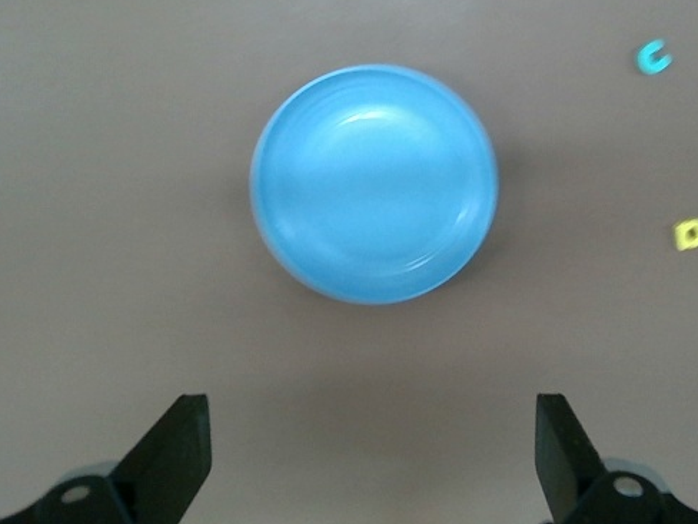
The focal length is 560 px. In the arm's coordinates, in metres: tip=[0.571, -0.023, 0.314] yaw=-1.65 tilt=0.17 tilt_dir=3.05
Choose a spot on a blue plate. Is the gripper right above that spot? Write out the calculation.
Blue plate: pixel (374, 172)
Where the gripper would land: (397, 176)
Gap right in the picture ≈ -0.019 m
Gap up in the picture ≈ 0.003 m
Picture right, in the arm's axes = (cos(yaw), sin(yaw)) = (cos(-1.65), sin(-1.65)) = (-0.079, -0.997)
Picture up, in the arm's axes = (-sin(yaw), cos(yaw)) = (0.997, -0.079)
Move = gap right * picture right + gap up * picture up = -0.019 * (-0.079, -0.997) + 0.003 * (0.997, -0.079) = (0.004, 0.019) m
Goal = tip + move = (0.571, -0.023) + (0.004, 0.019) = (0.575, -0.004) m
Length of the move = sqrt(0.004^2 + 0.019^2) = 0.019 m
Lined up (within 0.02 m)? 0.019 < 0.02, so yes
